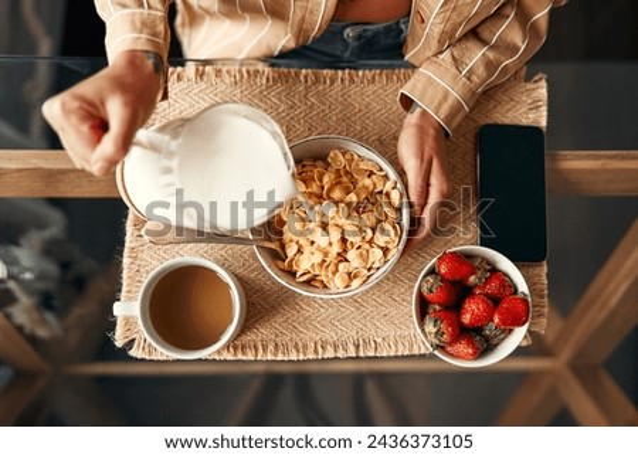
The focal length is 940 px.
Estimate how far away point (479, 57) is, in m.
0.99
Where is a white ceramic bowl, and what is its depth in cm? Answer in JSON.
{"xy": [322, 153], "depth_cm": 96.9}
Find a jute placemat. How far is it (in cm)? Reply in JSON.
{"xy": [369, 126], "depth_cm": 102.2}
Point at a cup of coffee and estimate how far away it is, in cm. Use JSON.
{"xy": [187, 308], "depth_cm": 96.6}
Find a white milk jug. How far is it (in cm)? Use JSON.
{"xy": [210, 170], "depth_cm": 82.6}
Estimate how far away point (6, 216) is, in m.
1.03
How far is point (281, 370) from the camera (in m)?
1.02
